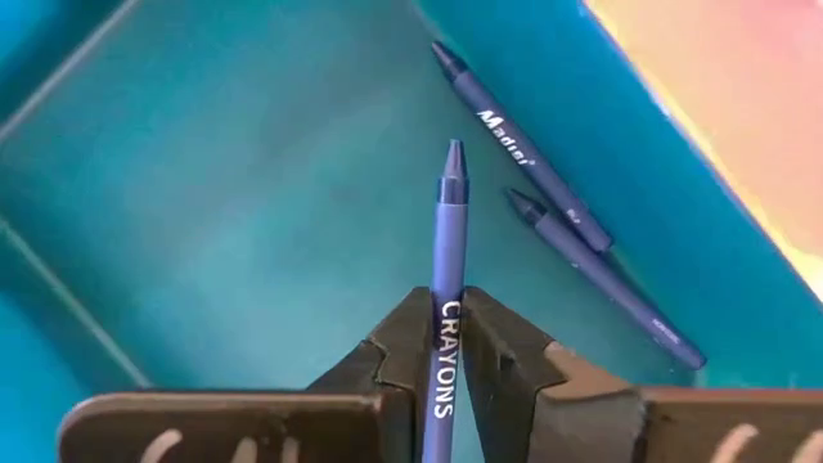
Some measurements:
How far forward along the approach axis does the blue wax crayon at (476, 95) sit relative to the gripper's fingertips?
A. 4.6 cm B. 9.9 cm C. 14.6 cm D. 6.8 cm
A.
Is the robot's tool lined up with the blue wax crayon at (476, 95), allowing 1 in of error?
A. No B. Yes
A.
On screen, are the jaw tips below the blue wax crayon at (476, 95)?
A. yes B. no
A.
